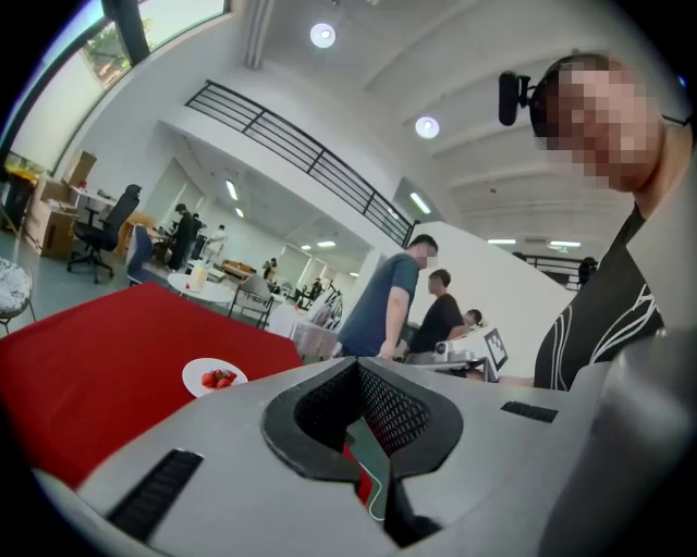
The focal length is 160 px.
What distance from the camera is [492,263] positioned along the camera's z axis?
2.254 m

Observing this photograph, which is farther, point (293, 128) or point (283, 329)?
point (293, 128)

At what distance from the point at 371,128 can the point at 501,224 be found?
548.9 cm

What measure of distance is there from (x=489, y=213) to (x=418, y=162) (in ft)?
10.415

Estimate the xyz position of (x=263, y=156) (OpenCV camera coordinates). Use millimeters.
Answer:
(-1536, -2088, 2264)

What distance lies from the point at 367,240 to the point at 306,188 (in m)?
1.663

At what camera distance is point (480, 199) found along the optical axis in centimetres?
443.7

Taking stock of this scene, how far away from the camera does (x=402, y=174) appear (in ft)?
13.804

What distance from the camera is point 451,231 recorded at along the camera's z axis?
10.478ft

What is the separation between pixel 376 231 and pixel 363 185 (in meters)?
1.135

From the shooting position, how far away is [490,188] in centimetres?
385.3

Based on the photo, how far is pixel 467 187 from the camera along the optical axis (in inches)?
172.04

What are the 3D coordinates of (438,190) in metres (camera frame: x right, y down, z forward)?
(2.839, -2.843, 4.725)

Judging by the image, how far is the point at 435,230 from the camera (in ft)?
11.751

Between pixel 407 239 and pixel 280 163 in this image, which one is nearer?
pixel 280 163

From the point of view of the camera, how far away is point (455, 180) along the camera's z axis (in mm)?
4464

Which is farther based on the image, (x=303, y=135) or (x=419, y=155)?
(x=419, y=155)
